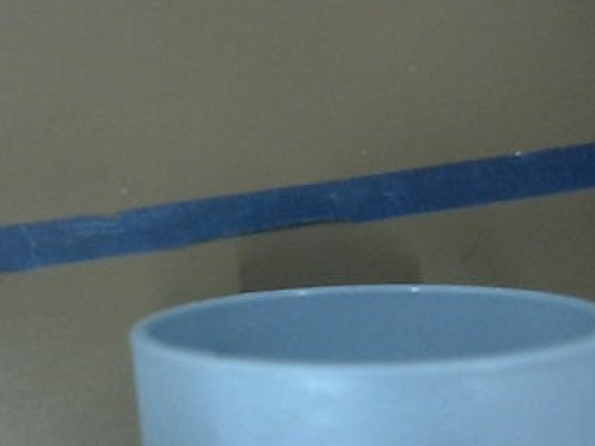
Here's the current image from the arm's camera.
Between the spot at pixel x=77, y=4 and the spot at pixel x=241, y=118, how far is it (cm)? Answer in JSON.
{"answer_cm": 4.4}
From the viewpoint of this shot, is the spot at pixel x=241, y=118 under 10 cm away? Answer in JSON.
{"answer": false}
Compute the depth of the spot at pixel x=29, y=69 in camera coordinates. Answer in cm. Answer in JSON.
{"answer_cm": 17.8}
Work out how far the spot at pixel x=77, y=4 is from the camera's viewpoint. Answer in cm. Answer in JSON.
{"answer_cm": 18.0}
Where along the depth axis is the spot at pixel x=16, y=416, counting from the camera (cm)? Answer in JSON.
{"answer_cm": 17.2}
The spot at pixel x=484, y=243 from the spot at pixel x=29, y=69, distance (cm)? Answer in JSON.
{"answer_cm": 10.8}
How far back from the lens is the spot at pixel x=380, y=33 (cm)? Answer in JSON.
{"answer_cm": 18.1}
